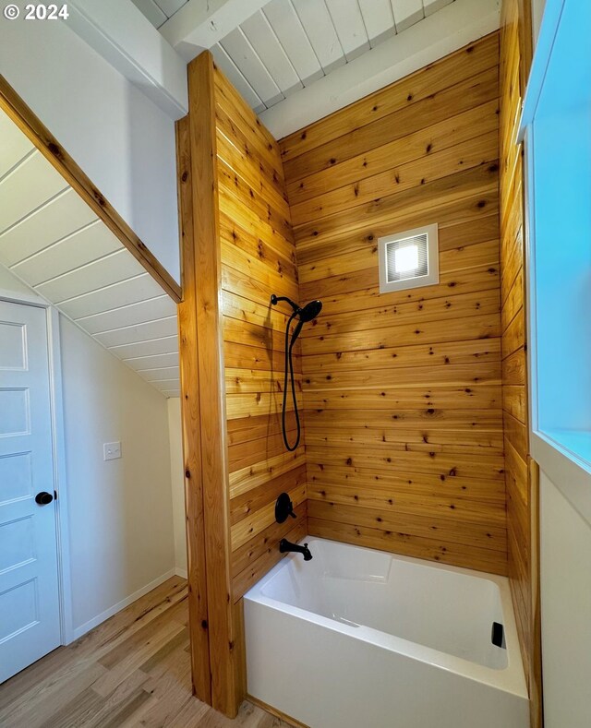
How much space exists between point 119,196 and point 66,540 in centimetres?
196

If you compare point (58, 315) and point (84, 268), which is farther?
point (58, 315)

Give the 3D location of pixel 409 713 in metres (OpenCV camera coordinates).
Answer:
(0.41, 1.25, 1.08)

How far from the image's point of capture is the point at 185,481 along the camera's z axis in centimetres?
144

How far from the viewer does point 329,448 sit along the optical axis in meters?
1.92

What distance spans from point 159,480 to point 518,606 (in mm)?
2275

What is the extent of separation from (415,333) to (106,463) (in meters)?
2.15

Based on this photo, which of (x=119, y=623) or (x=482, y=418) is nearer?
(x=482, y=418)

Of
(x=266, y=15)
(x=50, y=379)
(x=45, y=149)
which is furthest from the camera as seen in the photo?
(x=50, y=379)

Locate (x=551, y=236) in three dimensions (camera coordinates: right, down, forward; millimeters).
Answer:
(650, -323, 765)

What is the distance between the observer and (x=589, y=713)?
1.66 ft

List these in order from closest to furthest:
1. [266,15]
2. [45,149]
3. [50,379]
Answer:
1. [45,149]
2. [266,15]
3. [50,379]

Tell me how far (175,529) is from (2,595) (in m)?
1.05

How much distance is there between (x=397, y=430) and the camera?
1703 millimetres

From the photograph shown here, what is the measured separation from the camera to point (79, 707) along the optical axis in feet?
4.62

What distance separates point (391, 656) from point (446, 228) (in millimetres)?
1881

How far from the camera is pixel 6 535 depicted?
1.60 meters

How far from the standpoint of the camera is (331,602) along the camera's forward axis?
5.72ft

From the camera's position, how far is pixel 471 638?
145 cm

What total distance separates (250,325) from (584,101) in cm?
133

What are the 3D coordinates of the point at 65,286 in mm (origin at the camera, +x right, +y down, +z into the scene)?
(-1244, -419, 1630)

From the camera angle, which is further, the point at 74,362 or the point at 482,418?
the point at 74,362

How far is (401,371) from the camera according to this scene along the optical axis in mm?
1688
